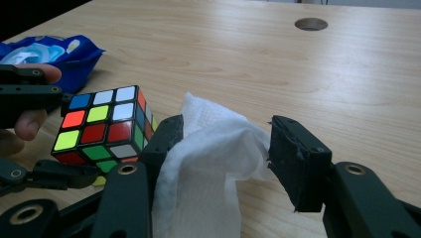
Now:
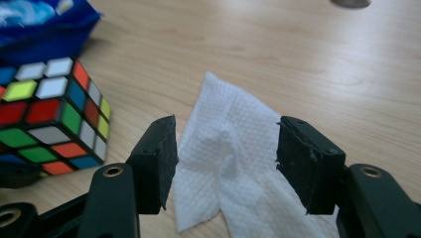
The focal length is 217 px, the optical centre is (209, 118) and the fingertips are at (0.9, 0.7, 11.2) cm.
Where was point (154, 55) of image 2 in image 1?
[147, 80]
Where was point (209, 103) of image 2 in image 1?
[185, 114]
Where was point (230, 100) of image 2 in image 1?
[200, 110]
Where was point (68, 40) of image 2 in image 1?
[76, 73]
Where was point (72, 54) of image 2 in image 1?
[80, 84]
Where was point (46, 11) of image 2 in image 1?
[57, 50]
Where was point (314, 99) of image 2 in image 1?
[279, 106]
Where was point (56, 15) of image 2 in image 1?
[65, 53]
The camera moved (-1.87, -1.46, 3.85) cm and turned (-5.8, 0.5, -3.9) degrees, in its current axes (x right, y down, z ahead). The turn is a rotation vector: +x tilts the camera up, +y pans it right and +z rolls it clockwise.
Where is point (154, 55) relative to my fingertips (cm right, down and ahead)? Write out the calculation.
In image 1: (147, 80)
Lens distortion: small
With the camera's turn undone = (147, 80) rotated by (5.8, -0.5, 3.9) degrees = (147, 52)
Shift in x = 147 - 154 = -7 px, too small to triangulate
Estimated depth ~ 23.9 cm
Right of the camera ~ -6.1 cm
Down from the camera ~ -7.1 cm
Offset = (right, down, depth) - fingertips = (-6.1, -7.1, 23.9) - (0.9, 0.7, 11.2) = (-7.0, -7.8, 12.7) cm
Between the fingers? no
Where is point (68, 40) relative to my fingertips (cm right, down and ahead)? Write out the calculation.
In image 1: (76, 73)
Lens distortion: small
With the camera's turn undone = (76, 73) rotated by (5.8, -0.5, 3.9) degrees = (74, 40)
Shift in x = 74 - 68 = 6 px, too small to triangulate
Estimated depth ~ 22.1 cm
Right of the camera ~ -14.6 cm
Down from the camera ~ -8.1 cm
Offset = (right, down, depth) - fingertips = (-14.6, -8.1, 22.1) - (0.9, 0.7, 11.2) = (-15.5, -8.8, 10.9) cm
Between the fingers? no
